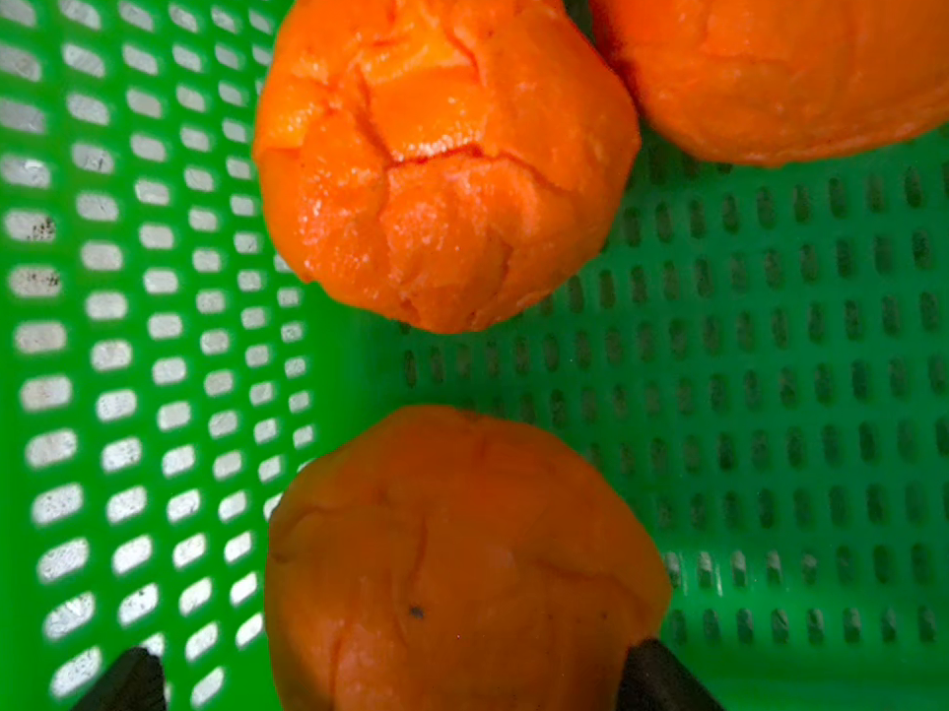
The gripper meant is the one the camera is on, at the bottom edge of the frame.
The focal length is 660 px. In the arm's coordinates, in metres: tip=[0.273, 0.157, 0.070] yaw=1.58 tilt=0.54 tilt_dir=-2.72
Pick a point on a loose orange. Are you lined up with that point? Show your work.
Loose orange: at (446, 616)
Going straight down, the gripper lands at: (381, 679)
Error right in the image: about 0.010 m
Error up in the image: about 0.010 m
Image right, in the arm's axes = (cos(yaw), sin(yaw)) = (cos(1.58), sin(1.58)) = (-0.009, 1.000)
Image up, in the arm's axes = (-sin(yaw), cos(yaw)) = (-1.000, -0.009)
Move = error right * image right + error up * image up = 0.010 * (-0.009, 1.000) + 0.010 * (-1.000, -0.009) = (-0.010, 0.010) m
New position = tip + move = (0.273, 0.157) + (-0.010, 0.010) = (0.263, 0.167) m
Length of the move = sqrt((-0.010)^2 + 0.010^2) = 0.014 m
Lined up (within 0.02 m)? 0.014 < 0.02, so yes
